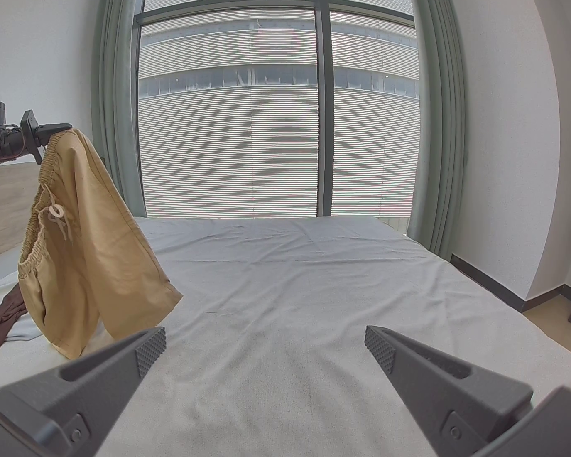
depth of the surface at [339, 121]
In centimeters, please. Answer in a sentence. The surface at [339, 121] has a depth from the camera of 136cm.
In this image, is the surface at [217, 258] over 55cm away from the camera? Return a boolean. True
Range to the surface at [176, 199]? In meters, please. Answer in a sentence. The range from the camera to the surface at [176, 199] is 1.48m.
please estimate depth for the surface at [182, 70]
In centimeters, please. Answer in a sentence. The surface at [182, 70] is at a depth of 123cm.
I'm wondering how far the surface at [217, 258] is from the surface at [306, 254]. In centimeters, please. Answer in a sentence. The real-world distance between the surface at [306, 254] and the surface at [217, 258] is approximately 37cm.
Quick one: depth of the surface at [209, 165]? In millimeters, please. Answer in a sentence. The surface at [209, 165] sits 1447mm from the camera.
